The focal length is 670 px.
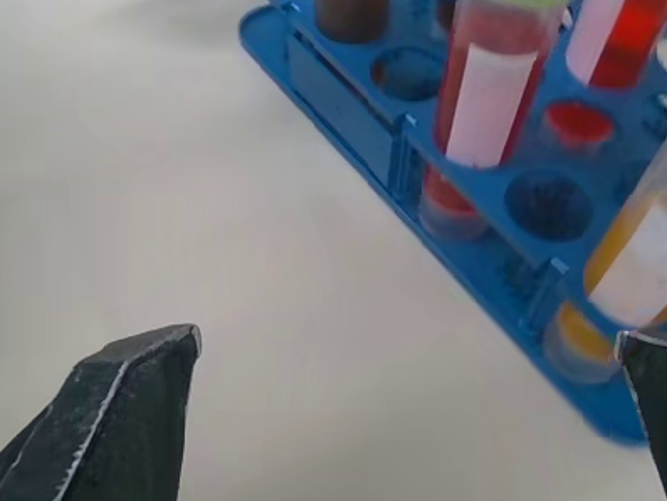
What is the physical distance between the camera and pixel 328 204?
0.263 metres

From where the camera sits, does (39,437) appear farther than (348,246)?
No

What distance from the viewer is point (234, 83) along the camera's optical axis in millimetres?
296

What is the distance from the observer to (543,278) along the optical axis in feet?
0.656

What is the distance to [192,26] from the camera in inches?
12.32

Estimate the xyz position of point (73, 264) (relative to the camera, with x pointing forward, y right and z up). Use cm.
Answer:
(24.2, -9.4, -0.5)

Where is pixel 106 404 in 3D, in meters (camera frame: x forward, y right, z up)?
(0.070, -0.024, -0.016)

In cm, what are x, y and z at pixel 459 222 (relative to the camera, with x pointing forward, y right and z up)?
(23.5, 4.5, 1.0)

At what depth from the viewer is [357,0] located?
0.234 m

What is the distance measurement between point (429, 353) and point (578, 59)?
0.376ft

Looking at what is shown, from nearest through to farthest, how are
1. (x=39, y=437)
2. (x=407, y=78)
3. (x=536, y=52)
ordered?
(x=39, y=437), (x=536, y=52), (x=407, y=78)

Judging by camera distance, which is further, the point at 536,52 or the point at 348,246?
the point at 348,246

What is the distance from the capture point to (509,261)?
0.237 m

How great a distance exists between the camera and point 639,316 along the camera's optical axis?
183 millimetres

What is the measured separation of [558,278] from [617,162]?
0.165ft

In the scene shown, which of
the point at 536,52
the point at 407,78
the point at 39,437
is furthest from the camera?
the point at 407,78

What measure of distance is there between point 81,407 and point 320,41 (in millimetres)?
203

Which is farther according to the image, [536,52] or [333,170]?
[333,170]

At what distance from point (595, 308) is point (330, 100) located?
128mm

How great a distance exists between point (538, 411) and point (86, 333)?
6.14 inches

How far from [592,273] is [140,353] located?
14.2 cm

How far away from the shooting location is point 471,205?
0.226 meters

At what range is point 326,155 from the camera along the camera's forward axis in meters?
0.276
